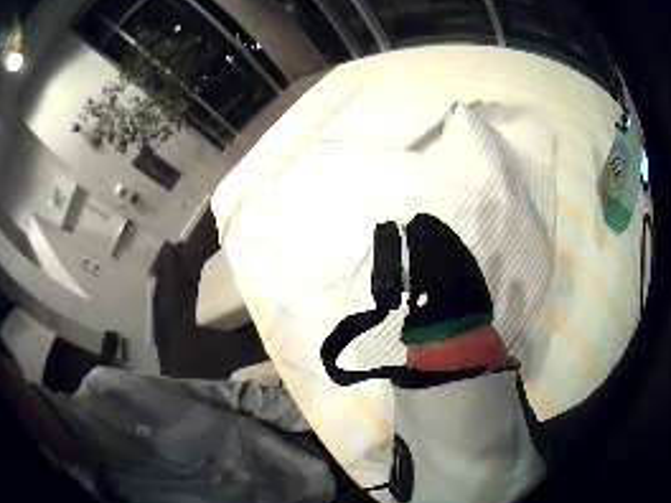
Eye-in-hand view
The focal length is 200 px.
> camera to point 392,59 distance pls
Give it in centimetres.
48.2 centimetres
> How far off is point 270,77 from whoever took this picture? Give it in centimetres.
226.9 centimetres
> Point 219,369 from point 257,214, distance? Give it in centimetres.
151.9 centimetres
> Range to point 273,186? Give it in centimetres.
46.0 centimetres
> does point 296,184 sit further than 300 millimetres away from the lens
Yes
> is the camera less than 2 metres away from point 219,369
Yes
